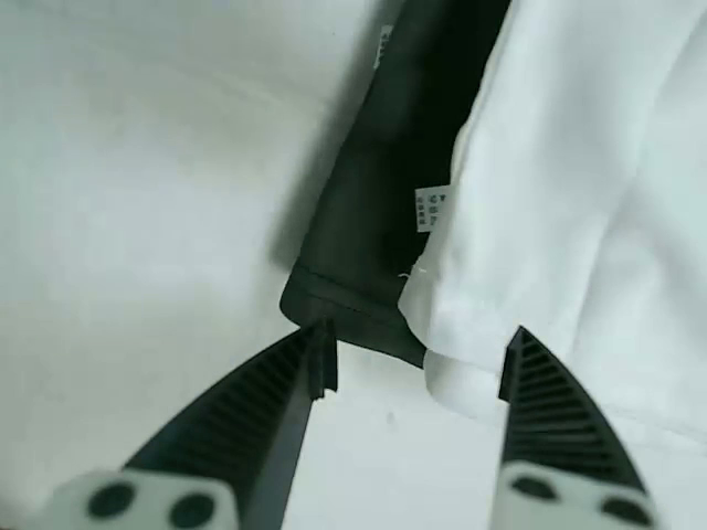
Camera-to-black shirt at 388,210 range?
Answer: 6.1 inches
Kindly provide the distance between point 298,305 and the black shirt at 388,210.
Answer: 1.7 inches
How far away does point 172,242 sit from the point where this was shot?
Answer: 6.8 inches
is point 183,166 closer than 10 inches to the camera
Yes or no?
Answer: Yes
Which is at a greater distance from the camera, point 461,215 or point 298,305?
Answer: Point 298,305
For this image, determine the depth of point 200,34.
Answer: 6.0 inches
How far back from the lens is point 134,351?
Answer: 7.3 inches
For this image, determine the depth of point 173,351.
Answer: 7.4 inches
